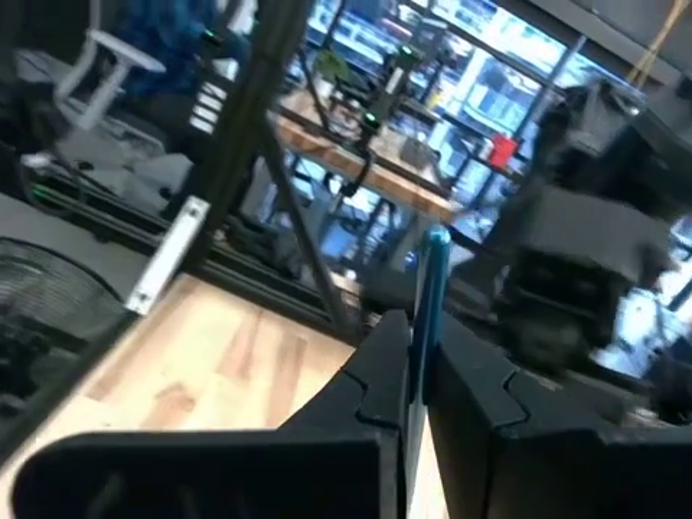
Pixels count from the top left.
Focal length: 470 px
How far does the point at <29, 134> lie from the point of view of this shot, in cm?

Roughly 57.8 cm from the viewpoint.

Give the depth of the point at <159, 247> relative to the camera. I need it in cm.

Looks like 62.2 cm.

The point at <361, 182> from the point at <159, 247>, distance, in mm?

roughly 1012 mm

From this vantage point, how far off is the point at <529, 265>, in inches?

Close to 7.6 in.

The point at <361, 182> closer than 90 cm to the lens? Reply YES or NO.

NO.

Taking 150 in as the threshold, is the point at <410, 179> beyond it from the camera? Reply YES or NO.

NO.

